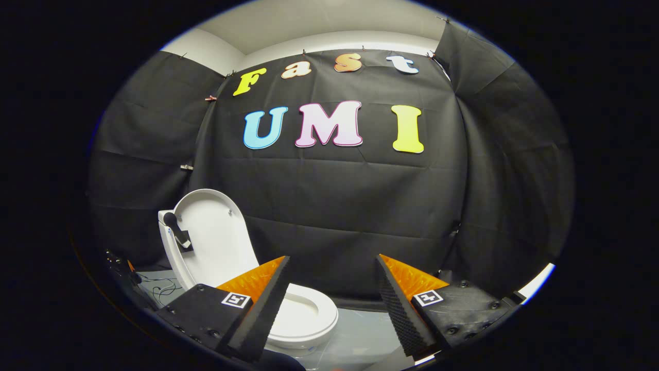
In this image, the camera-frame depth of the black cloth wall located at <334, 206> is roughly 820 mm.
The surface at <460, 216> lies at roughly 675 mm from the camera.
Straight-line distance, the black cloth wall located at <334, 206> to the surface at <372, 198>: 187 mm.
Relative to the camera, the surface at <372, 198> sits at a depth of 787 mm.
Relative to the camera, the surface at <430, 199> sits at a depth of 725 mm.
